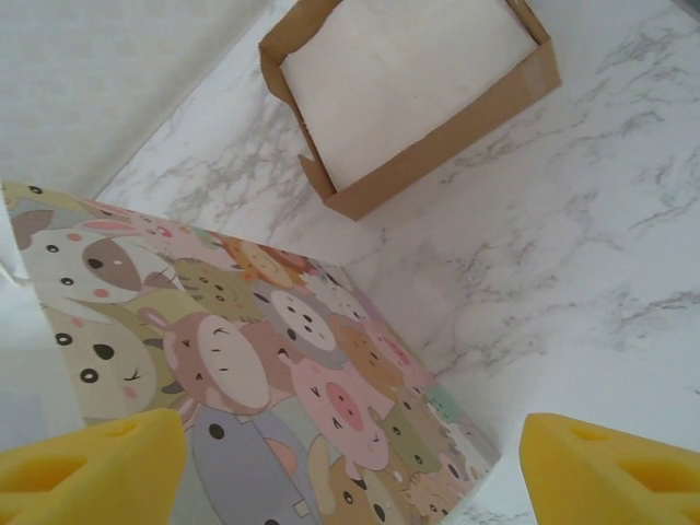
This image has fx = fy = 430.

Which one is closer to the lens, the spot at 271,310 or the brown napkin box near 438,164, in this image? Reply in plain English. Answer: Checking the spot at 271,310 against the brown napkin box near 438,164, the one with less depth is the spot at 271,310.
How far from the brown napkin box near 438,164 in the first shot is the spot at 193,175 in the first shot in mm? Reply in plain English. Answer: Measured in 3D, the distance from the spot at 193,175 in the first shot to the brown napkin box near 438,164 in the first shot is 330 mm.
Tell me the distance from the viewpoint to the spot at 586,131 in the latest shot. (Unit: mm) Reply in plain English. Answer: The image puts the spot at 586,131 in the latest shot at a depth of 317 mm.
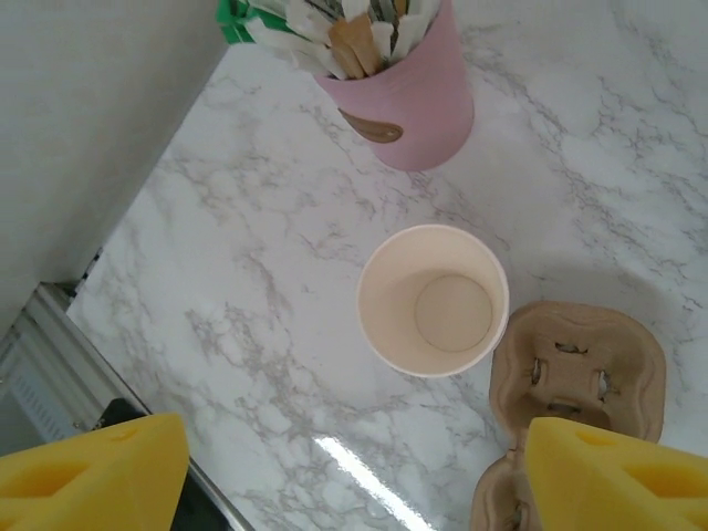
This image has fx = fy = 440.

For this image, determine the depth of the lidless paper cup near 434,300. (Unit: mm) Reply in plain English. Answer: From where the picture was taken, the lidless paper cup near 434,300 is about 373 mm away.
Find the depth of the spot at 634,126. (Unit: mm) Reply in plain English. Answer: Along the camera's viewing axis, the spot at 634,126 is 355 mm out.
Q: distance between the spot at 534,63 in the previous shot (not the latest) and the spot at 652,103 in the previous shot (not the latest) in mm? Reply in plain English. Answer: Measured in 3D, the distance from the spot at 534,63 in the previous shot (not the latest) to the spot at 652,103 in the previous shot (not the latest) is 87 mm.
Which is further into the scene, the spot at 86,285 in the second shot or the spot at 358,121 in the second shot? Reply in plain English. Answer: Comparing how far the spot at 86,285 in the second shot and the spot at 358,121 in the second shot are from the camera, the farther is the spot at 86,285 in the second shot.
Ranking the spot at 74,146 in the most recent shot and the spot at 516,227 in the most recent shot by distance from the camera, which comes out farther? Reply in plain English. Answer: Looking at the spot at 74,146 in the most recent shot and the spot at 516,227 in the most recent shot, the one further back is the spot at 74,146 in the most recent shot.
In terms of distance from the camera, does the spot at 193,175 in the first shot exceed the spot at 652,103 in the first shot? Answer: yep
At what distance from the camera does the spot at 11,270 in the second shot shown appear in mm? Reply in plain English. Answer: Along the camera's viewing axis, the spot at 11,270 in the second shot shown is 543 mm out.
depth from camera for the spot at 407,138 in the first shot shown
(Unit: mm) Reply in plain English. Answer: The range from the camera to the spot at 407,138 in the first shot shown is 373 mm.
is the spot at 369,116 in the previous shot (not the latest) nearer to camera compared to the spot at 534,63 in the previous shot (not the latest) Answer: nope
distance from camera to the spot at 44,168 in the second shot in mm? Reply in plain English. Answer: The camera is separated from the spot at 44,168 in the second shot by 501 mm.
